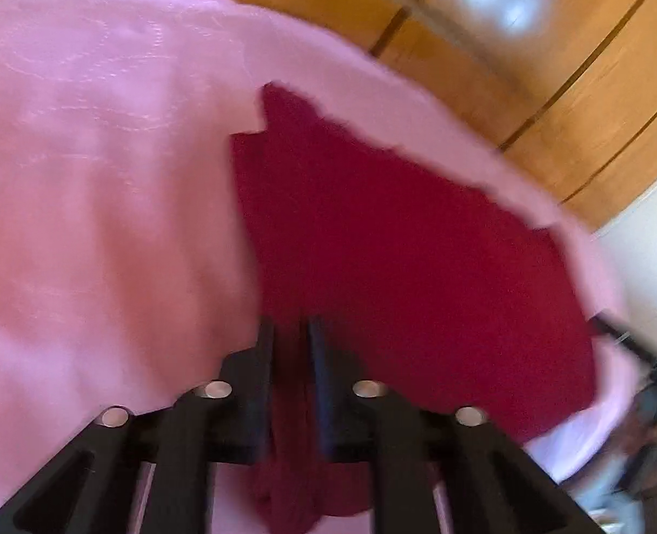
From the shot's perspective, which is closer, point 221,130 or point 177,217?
point 177,217

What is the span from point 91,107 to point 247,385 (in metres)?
0.196

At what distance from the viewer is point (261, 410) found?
0.075m

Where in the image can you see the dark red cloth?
(398, 251)

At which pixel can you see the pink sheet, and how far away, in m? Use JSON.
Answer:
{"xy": [46, 152], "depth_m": 0.124}

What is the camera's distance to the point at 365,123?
32.8 centimetres

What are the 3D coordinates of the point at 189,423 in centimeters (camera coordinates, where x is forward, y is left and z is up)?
(6.4, 3.0, -3.6)

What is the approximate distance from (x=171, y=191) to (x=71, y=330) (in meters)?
0.093

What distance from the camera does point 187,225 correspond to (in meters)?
0.160

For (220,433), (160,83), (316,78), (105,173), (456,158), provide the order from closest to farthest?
1. (220,433)
2. (105,173)
3. (160,83)
4. (316,78)
5. (456,158)

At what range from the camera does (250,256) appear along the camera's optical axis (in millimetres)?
174

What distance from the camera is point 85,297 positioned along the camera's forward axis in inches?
4.43

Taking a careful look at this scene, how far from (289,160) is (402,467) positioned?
173mm

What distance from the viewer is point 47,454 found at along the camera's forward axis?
0.073 meters

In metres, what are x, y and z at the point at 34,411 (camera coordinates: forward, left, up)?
(0.078, 0.107, -0.059)

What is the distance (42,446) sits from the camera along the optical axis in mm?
74

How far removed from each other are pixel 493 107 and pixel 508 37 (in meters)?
0.160

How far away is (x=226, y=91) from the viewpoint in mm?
229

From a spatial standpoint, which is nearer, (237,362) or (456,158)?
(237,362)
